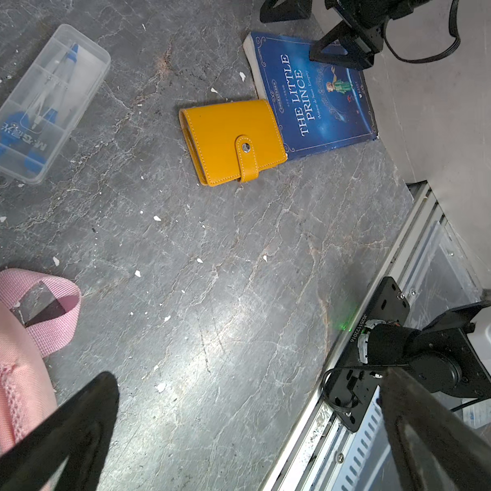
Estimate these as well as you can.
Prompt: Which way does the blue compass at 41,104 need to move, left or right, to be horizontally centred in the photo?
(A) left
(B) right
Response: B

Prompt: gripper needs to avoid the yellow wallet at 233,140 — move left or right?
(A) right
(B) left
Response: A

